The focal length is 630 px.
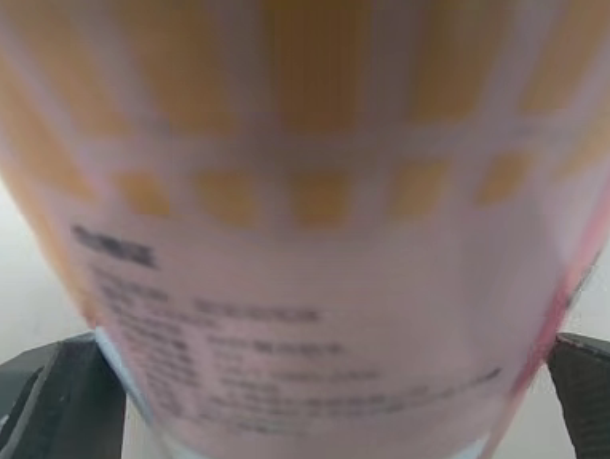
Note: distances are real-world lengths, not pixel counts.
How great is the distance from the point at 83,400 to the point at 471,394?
0.144ft

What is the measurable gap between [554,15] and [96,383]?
0.204 feet

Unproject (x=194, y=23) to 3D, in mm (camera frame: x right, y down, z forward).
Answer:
(-7, -12, 39)

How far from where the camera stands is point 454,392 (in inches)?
2.41

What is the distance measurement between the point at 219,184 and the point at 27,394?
3.9 centimetres

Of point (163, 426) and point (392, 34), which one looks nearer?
point (392, 34)

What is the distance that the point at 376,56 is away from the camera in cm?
4.0

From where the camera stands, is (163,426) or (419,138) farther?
(163,426)

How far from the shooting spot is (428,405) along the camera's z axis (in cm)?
6.0

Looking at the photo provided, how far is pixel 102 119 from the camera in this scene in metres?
0.04

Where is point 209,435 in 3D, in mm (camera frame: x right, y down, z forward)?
(-10, 21, 62)

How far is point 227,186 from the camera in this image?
44mm

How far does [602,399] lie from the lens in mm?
82

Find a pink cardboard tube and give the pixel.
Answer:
(289, 147)

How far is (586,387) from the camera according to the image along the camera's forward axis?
0.281 ft

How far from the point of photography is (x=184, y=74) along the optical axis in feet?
0.13

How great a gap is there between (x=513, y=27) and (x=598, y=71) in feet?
0.04
